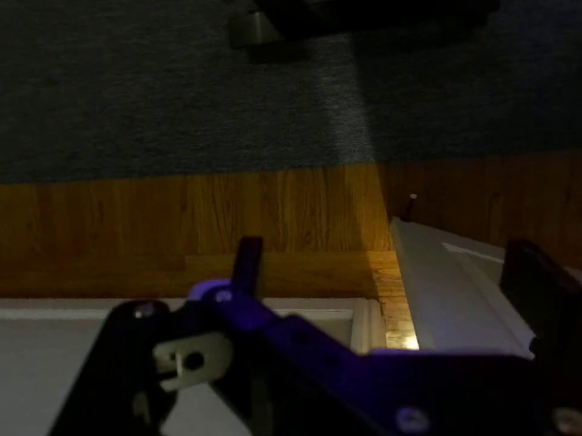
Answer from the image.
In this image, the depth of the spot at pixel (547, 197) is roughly 4 ft.
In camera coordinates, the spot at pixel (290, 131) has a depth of 4 ft.
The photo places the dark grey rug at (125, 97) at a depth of 4 ft.
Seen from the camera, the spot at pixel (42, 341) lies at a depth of 4 ft.
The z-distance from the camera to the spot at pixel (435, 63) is 4 ft.
